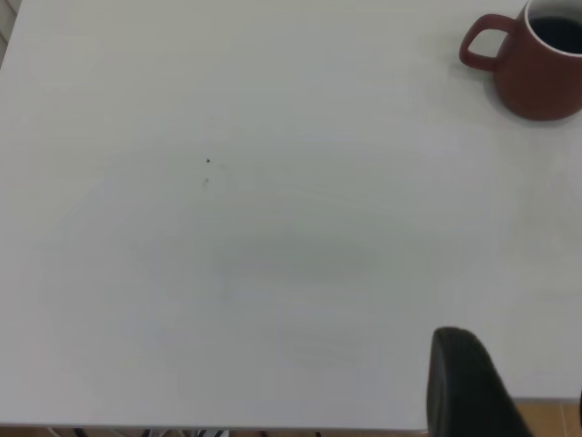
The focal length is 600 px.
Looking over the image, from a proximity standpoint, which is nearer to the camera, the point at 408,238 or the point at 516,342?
the point at 516,342

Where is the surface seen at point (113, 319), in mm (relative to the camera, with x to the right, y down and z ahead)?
(-146, 83, 499)

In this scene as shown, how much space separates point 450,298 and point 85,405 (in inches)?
11.77

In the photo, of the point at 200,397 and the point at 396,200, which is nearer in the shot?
the point at 200,397

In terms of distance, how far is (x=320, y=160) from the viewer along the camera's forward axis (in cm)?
56.3

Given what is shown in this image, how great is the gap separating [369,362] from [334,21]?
0.364 meters

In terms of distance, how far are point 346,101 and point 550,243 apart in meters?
0.229

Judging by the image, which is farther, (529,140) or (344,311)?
(529,140)

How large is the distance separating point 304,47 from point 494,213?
0.257 meters

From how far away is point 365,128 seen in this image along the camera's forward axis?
0.578 metres

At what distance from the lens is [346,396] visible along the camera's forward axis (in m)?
0.460

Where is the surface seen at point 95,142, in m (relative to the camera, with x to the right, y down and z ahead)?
(-0.186, -0.072, 0.584)

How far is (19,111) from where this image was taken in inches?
23.87

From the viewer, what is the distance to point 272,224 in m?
0.533

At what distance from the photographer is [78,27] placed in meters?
0.656

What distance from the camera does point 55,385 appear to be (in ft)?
1.562

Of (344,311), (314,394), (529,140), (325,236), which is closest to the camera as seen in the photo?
(314,394)

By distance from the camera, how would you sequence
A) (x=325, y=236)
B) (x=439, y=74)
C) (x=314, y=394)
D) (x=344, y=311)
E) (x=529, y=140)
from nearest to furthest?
(x=314, y=394) → (x=344, y=311) → (x=325, y=236) → (x=529, y=140) → (x=439, y=74)

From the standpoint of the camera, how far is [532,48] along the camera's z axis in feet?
1.690

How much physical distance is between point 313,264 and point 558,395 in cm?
21.3

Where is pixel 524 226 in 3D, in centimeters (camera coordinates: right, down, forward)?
(20.0, 0.7, 52.0)

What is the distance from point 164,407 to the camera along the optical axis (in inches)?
18.23

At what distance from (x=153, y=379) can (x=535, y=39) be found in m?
0.416
